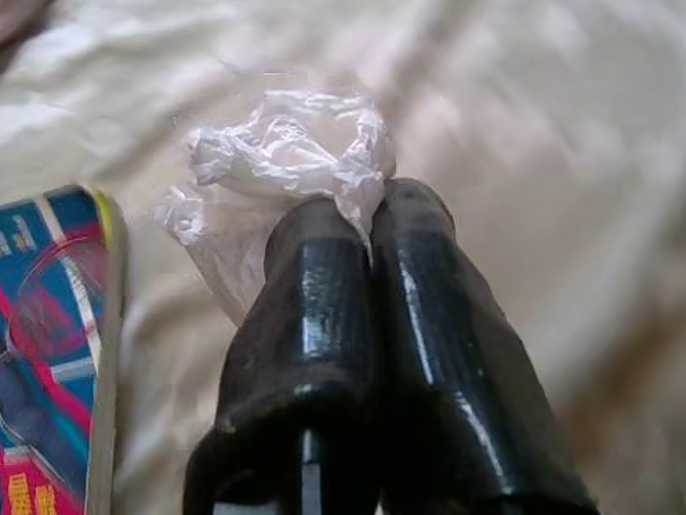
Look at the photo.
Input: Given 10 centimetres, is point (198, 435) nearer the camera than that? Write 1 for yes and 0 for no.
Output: 0
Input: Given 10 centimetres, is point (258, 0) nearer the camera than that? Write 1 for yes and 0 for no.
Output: 0
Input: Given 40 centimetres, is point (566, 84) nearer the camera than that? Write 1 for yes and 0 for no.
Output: 1
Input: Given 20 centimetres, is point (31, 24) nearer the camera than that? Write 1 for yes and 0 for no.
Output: 0
